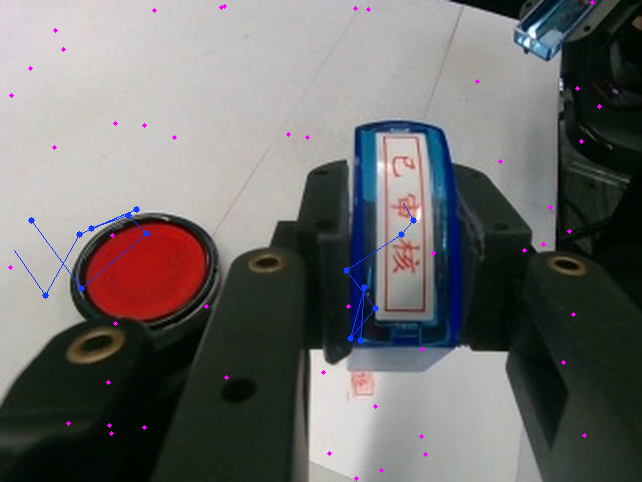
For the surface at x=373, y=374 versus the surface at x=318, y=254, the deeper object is the surface at x=373, y=374.
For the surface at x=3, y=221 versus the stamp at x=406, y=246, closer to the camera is the stamp at x=406, y=246.
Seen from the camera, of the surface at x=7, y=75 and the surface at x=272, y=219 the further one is the surface at x=7, y=75.
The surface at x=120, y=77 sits 32.6 cm from the camera.
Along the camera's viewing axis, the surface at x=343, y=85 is 34.3 cm out.
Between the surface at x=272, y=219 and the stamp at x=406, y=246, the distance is 18.0 cm.
